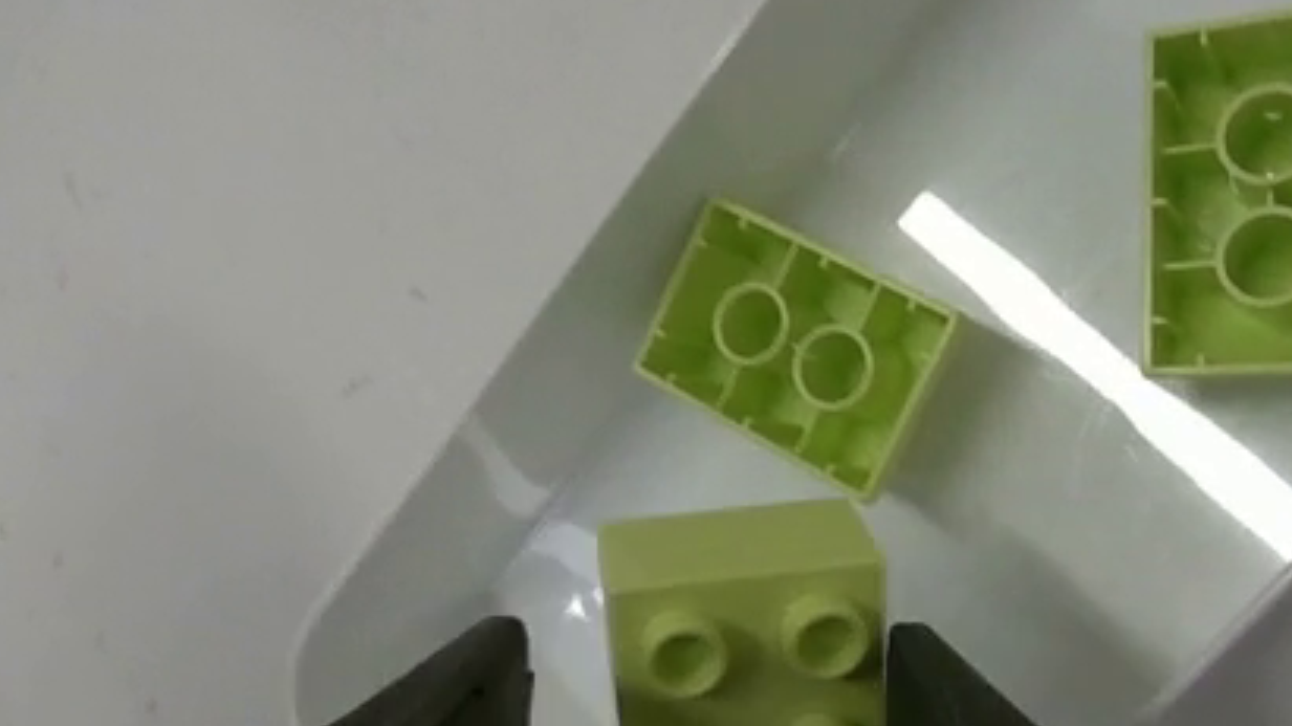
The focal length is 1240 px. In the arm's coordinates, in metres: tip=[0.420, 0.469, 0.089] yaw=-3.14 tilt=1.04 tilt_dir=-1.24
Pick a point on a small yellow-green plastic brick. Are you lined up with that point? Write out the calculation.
Small yellow-green plastic brick: at (740, 611)
Where the gripper would land, going straight down: (702, 649)
Gap right in the image ≈ 0.010 m
Gap up in the image ≈ 0.005 m
Image right, in the arm's axes = (cos(yaw), sin(yaw)) = (cos(-3.14), sin(-3.14)) = (-1.000, -0.002)
Image up, in the arm's axes = (-sin(yaw), cos(yaw)) = (0.002, -1.000)
Move = gap right · image right + gap up · image up = 0.010 · (-1.000, -0.002) + 0.005 · (0.002, -1.000) = (-0.010, -0.005) m
Goal = tip + move = (0.420, 0.469) + (-0.010, -0.005) = (0.410, 0.464) m
Length of the move = √((-0.010)² + (-0.005)²) = 0.011 m
Lined up (within 0.02 m)? 0.011 < 0.02, so yes
